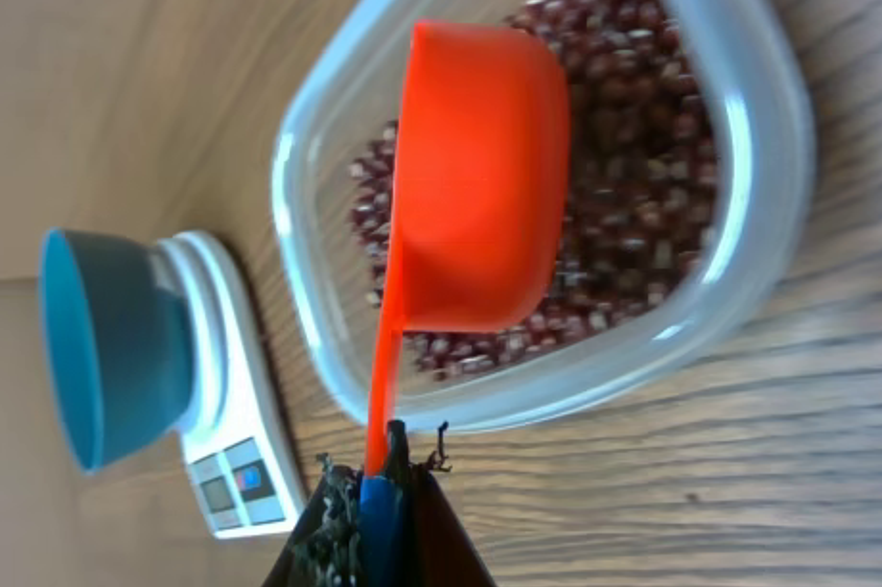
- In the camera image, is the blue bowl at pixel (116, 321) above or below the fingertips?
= Above.
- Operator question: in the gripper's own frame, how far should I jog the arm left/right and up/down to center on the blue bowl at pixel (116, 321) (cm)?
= left 16.2 and down 10.0
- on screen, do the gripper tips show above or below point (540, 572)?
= Above.
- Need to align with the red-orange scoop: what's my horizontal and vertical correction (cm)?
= right 1.4 and up 4.7
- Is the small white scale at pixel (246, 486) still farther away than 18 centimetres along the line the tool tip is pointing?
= Yes.
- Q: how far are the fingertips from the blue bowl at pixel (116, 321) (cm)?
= 30.4
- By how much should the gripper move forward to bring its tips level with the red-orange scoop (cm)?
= 3.0
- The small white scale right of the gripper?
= No.
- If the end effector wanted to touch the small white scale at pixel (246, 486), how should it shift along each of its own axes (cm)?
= left 10.3, down 23.1 and forward 24.7
